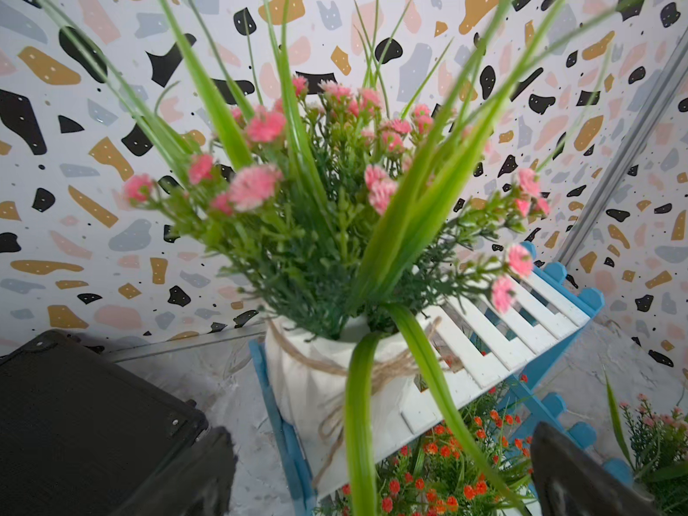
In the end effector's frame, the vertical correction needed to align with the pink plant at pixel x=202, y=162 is 76 millimetres up.
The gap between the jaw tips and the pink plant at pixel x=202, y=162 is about 96 millimetres.
